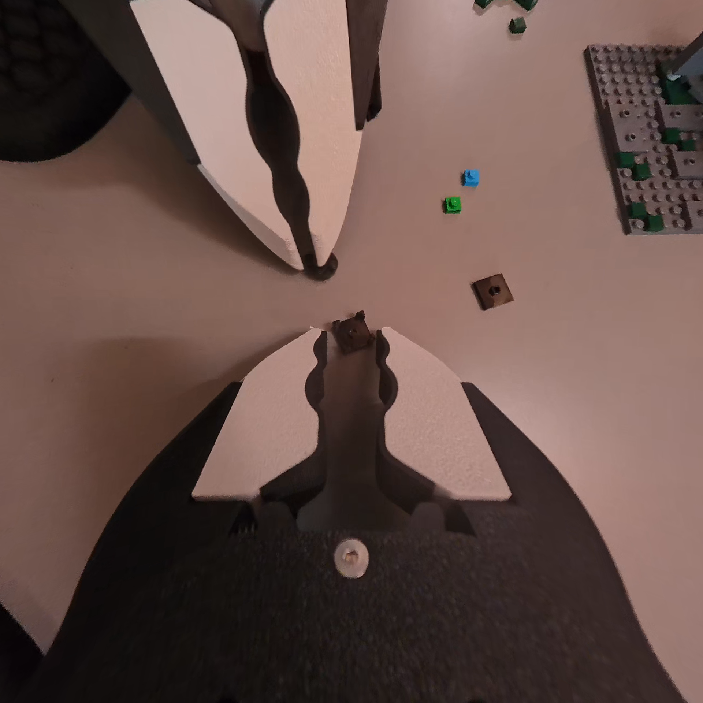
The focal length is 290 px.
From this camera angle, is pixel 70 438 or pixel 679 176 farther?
pixel 679 176

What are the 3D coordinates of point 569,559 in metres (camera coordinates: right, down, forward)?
(0.039, 0.037, 0.053)

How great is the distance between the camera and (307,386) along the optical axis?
94 millimetres

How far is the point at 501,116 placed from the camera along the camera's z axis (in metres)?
0.177

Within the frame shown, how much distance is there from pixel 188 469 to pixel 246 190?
0.332 ft

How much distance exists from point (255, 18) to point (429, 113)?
103mm

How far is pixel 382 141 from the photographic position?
169 millimetres

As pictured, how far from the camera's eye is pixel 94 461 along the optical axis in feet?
0.432

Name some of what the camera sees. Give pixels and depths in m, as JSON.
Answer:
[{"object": "grey studded baseplate", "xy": [646, 152], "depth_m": 0.173}]

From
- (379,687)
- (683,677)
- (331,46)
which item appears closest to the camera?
(379,687)

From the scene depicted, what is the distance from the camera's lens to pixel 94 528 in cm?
12.7

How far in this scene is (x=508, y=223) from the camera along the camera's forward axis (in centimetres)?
16.4

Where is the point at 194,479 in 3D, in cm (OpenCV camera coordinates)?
(-3.5, 2.9, 6.6)

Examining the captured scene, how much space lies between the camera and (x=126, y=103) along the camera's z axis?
16.4 cm

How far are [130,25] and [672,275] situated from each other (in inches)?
10.27

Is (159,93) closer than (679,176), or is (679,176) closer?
(159,93)

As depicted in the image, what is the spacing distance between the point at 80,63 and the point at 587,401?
307 mm

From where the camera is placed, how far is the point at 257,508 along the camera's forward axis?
6.3 centimetres
